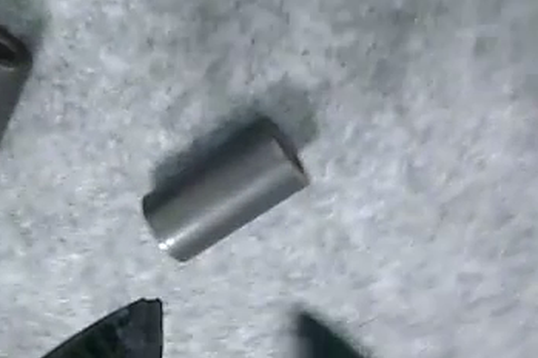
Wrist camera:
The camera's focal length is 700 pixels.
<question>Estimate the short dark metal cylindrical sleeve's real width, not how big it looks in the image. In millimeters, please. A rough figure will do.</question>
<answer>17 mm</answer>
<question>I need the length of the short dark metal cylindrical sleeve. In millimeters, please. A rough figure will do.</question>
<answer>38 mm</answer>
<question>Range to the short dark metal cylindrical sleeve (millimeters)? A rough figure will do.</question>
<answer>158 mm</answer>
